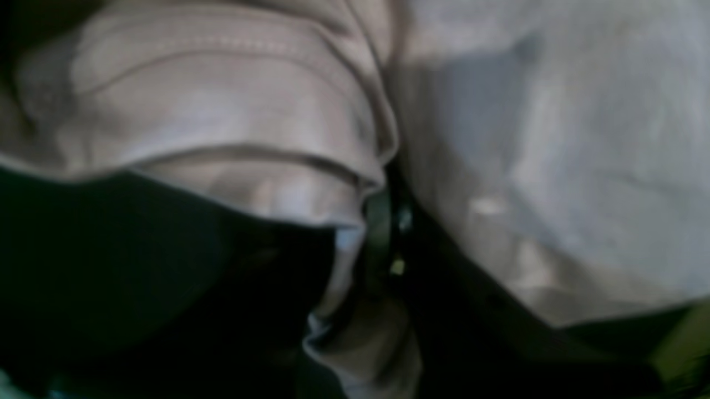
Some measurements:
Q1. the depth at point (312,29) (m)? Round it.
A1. Approx. 0.09 m.

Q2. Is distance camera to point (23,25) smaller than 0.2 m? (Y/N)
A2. Y.

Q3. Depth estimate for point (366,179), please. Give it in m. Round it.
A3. Approx. 0.10 m.

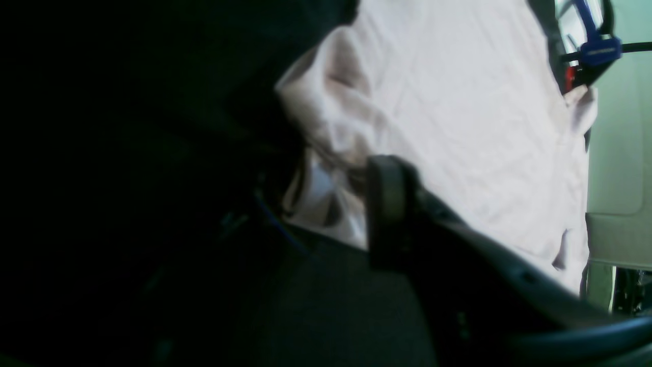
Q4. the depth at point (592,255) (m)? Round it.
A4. Approx. 0.59 m.

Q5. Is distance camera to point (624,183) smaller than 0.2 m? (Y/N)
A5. N.

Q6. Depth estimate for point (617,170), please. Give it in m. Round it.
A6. Approx. 0.53 m.

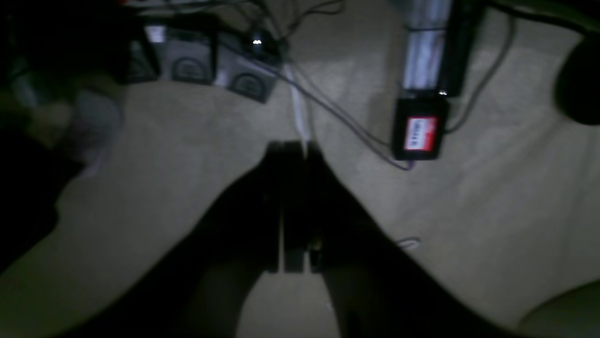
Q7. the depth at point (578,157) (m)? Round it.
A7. Approx. 0.47 m.

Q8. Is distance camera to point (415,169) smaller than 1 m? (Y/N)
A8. Y.

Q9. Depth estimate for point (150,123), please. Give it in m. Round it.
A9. Approx. 0.50 m.

